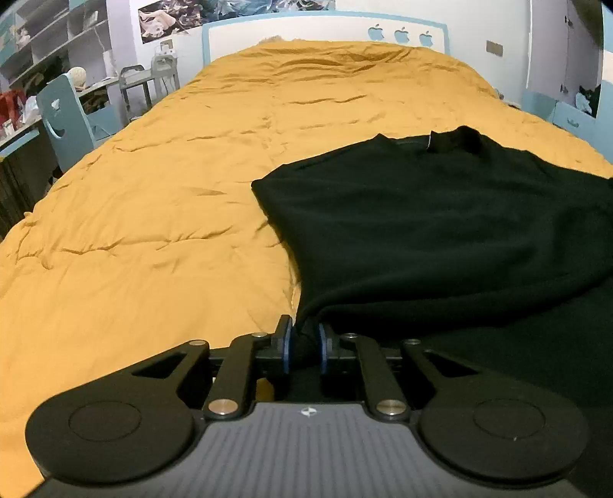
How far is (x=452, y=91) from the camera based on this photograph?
1.000 m

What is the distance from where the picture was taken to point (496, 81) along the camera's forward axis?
1.521 metres

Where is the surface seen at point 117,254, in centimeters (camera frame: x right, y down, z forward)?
(-16.7, 0.0, 21.1)

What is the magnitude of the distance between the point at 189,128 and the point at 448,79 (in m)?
1.283

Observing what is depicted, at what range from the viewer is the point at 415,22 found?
4.189 ft

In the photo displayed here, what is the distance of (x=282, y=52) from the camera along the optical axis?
3.809 feet

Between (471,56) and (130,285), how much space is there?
2275mm

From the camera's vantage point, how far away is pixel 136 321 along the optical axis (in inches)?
6.01

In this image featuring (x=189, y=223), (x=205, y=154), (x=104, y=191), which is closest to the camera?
(x=189, y=223)

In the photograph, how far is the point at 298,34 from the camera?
1.342m

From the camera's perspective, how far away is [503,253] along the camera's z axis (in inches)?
7.38

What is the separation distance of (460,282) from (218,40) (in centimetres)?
187.3

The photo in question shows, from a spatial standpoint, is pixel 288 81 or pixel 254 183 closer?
pixel 254 183

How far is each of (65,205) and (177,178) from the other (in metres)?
0.177

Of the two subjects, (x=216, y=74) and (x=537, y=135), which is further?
(x=216, y=74)

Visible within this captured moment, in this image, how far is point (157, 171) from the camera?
0.352 meters

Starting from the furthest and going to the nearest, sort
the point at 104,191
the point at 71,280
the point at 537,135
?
the point at 537,135 > the point at 104,191 > the point at 71,280

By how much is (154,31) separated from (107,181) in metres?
1.741

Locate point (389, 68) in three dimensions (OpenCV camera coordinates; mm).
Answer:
(401, -939, 1184)

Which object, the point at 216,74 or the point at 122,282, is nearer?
the point at 122,282

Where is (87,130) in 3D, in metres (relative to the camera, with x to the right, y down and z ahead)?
(-0.745, -0.421, 0.684)

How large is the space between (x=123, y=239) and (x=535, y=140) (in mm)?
814

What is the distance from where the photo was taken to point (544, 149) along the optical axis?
448 mm
